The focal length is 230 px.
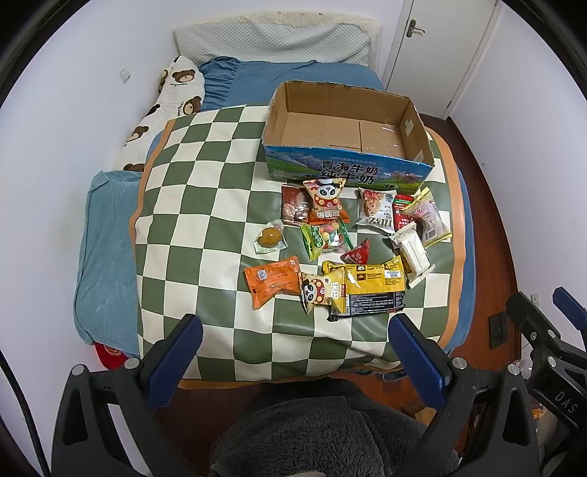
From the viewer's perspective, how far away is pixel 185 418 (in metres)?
0.99

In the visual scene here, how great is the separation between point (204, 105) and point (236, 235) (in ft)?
3.90

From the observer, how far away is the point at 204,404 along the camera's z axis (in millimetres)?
1038

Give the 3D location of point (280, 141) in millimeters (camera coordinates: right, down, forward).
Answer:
(-34, -249, 467)

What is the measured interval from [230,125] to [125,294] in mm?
629

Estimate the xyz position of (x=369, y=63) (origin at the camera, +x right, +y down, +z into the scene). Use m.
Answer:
(0.637, -1.596, 1.341)

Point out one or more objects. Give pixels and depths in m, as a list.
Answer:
- checkered mat [206,205]: 0.426 m
- orange packet [273,280]: 0.387 m

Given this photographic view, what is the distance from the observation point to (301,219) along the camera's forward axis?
42.5 centimetres

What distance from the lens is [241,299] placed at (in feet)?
1.26

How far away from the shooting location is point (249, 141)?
47.6 cm

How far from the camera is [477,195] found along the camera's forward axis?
1.50 m

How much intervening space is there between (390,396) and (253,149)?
1.36 m

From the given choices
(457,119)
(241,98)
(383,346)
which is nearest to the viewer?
(383,346)

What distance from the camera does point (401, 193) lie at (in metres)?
0.42

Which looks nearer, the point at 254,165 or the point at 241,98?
the point at 254,165

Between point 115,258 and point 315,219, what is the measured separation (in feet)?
2.40

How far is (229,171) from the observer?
17.64 inches

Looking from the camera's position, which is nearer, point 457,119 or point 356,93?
point 356,93
